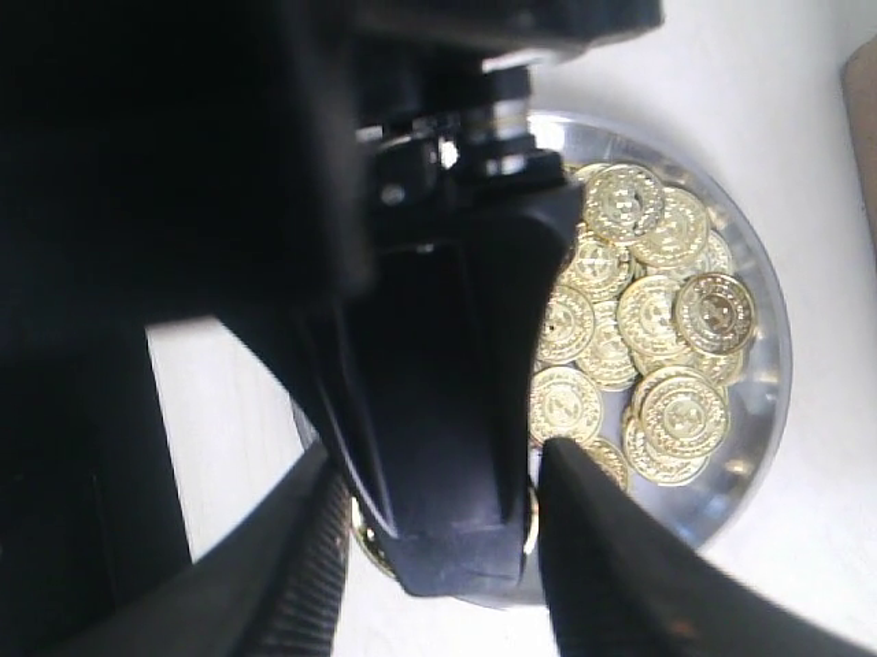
left or right to line up w/ the gold coin at (714,314)? -> Right.
how far do I still have to push forward to be even with the gold coin at (714,314) -> 15.4 cm.
